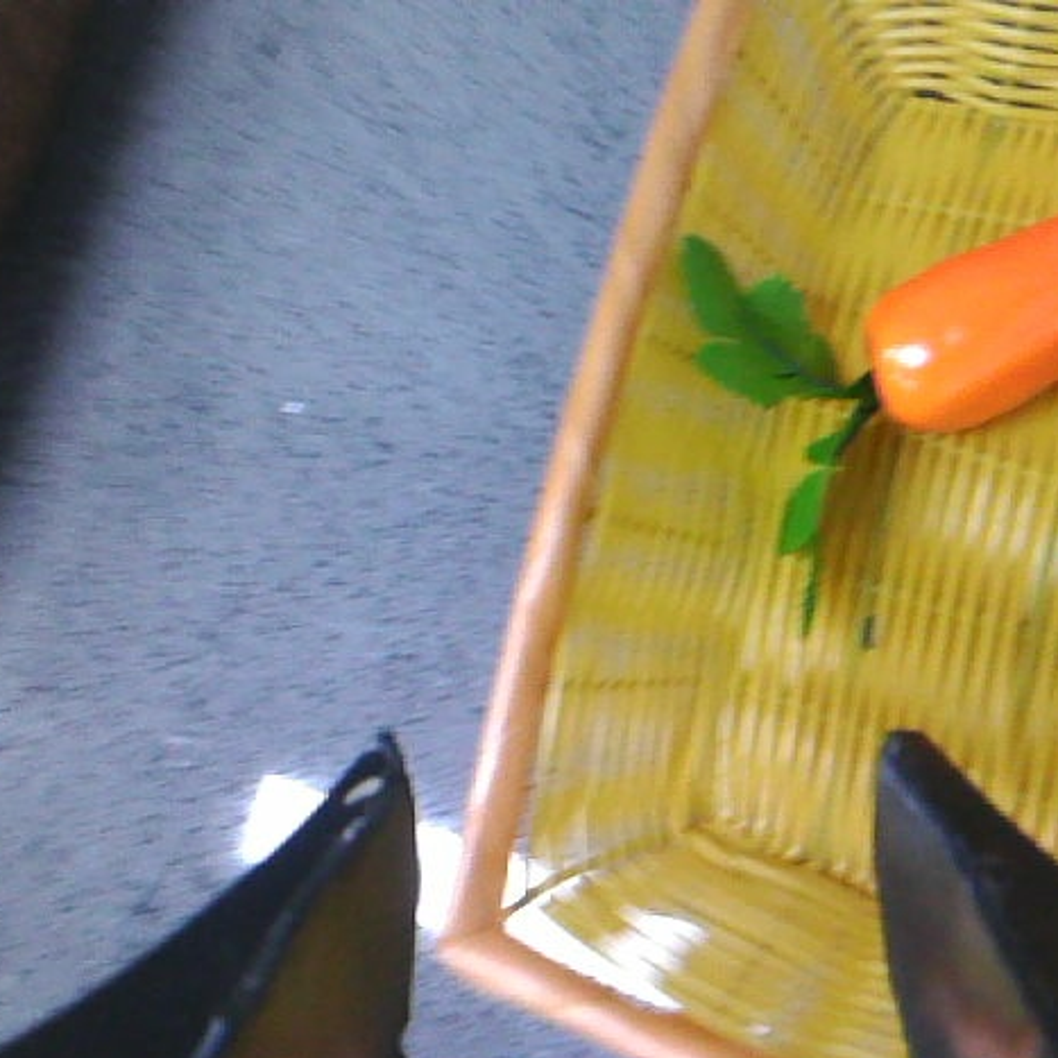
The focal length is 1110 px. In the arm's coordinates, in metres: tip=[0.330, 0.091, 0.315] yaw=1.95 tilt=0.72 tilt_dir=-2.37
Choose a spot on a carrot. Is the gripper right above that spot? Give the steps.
Carrot: at (1009, 316)
Spot straight below the gripper: (863, 835)
Offset right in the picture ~ 0.051 m
Offset up in the picture ~ 0.117 m
Picture right, in the arm's axes = (cos(yaw), sin(yaw)) = (cos(1.95), sin(1.95)) = (-0.370, 0.929)
Picture up, in the arm's axes = (-sin(yaw), cos(yaw)) = (-0.929, -0.370)
Move = offset right * picture right + offset up * picture up = 0.051 * (-0.370, 0.929) + 0.117 * (-0.929, -0.370) = (-0.128, 0.004) m
Target = tip + move = (0.330, 0.091) + (-0.128, 0.004) = (0.202, 0.095) m
Distance to move = sqrt((-0.128)**2 + 0.004**2) = 0.128 m
Lined up (within 0.02 m)? 0.128 >= 0.02, so no
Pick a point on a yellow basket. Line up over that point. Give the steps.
Yellow basket: at (676, 764)
Spot straight below the gripper: (863, 835)
Offset right in the picture ~ -0.045 m
Offset up in the picture ~ 0.019 m
Picture right, in the arm's axes = (cos(yaw), sin(yaw)) = (cos(1.95), sin(1.95)) = (-0.370, 0.929)
Picture up, in the arm's axes = (-sin(yaw), cos(yaw)) = (-0.929, -0.370)
Move = offset right * picture right + offset up * picture up = -0.045 * (-0.370, 0.929) + 0.019 * (-0.929, -0.370) = (-0.001, -0.049) m
Target = tip + move = (0.330, 0.091) + (-0.001, -0.049) = (0.329, 0.042) m
Distance to move = sqrt((-0.001)**2 + (-0.049)**2) = 0.049 m
Lined up before moving (within 0.02 m)? 0.049 >= 0.02, so no
